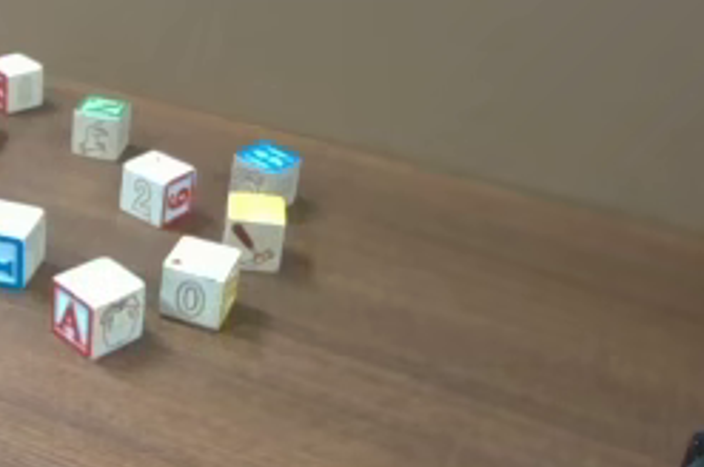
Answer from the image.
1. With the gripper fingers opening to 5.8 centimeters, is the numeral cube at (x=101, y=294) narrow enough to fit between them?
Yes
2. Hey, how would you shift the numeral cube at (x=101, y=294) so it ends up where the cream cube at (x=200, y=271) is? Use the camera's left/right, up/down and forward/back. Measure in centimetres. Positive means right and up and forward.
[4.2, 0.6, 2.5]
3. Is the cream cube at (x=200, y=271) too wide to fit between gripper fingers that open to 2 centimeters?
Yes
